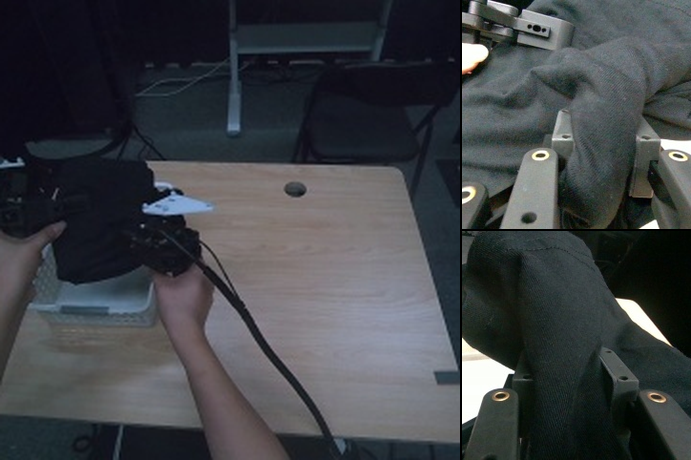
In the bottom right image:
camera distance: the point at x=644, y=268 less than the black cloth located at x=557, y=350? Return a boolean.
false
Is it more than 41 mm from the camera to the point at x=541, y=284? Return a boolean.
true
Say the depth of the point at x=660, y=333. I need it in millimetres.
699
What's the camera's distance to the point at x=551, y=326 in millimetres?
82
